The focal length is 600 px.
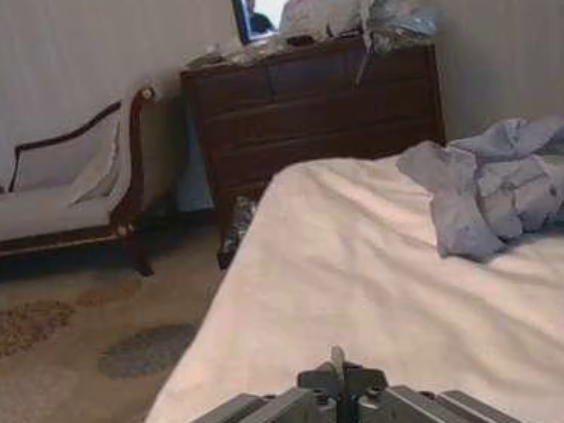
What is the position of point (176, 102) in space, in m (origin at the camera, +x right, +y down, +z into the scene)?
(-0.531, -0.549, 3.081)

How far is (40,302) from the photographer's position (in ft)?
9.201

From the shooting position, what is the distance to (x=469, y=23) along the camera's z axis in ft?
10.167

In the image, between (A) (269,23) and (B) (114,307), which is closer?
(B) (114,307)

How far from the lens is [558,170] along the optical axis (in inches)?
29.90

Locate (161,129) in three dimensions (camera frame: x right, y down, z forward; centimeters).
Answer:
(-57.8, -39.1, 292.7)

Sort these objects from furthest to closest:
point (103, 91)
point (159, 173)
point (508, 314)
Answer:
point (103, 91)
point (159, 173)
point (508, 314)

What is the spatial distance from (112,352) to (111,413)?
41.9cm

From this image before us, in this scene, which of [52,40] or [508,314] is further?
[52,40]

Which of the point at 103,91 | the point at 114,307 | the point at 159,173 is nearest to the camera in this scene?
the point at 114,307

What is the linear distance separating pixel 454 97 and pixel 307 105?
91.4 centimetres

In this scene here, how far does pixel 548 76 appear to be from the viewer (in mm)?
3126

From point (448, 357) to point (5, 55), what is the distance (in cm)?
349.3

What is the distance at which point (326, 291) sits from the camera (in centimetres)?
74.1

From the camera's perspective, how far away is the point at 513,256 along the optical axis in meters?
0.733

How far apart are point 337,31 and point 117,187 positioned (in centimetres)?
125.7

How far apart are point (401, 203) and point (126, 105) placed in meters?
1.902

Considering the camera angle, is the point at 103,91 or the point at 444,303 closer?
the point at 444,303

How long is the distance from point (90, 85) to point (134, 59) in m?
0.299

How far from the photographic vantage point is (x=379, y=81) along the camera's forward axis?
2729 millimetres

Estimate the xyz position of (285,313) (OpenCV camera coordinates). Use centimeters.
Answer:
(0.5, 12.0, 69.9)

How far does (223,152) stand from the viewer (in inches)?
115.28

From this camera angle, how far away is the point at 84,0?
3284mm
